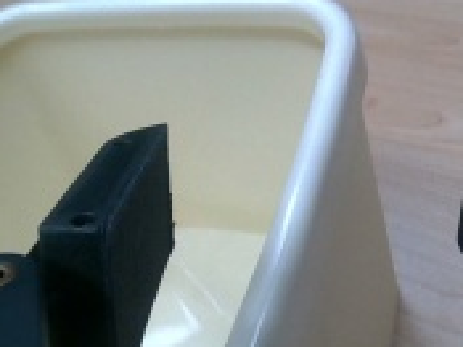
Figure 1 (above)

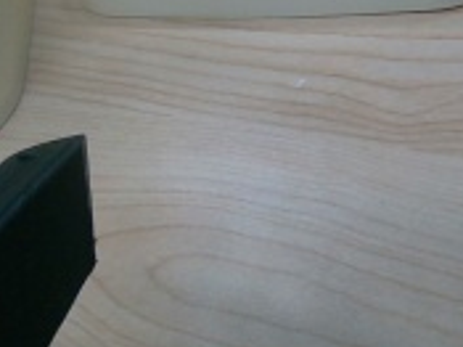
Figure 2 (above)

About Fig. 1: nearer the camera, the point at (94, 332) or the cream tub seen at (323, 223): point at (94, 332)
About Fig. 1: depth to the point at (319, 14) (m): 0.166
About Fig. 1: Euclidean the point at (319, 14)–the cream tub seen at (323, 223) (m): 0.076
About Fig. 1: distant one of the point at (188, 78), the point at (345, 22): point at (188, 78)
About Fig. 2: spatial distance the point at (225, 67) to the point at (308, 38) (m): 0.026
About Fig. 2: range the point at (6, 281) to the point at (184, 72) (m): 0.112
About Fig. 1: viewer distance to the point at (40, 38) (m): 0.226
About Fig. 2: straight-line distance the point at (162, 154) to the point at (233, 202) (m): 0.027
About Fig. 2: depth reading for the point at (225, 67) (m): 0.170
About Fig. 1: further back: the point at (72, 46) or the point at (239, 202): point at (239, 202)
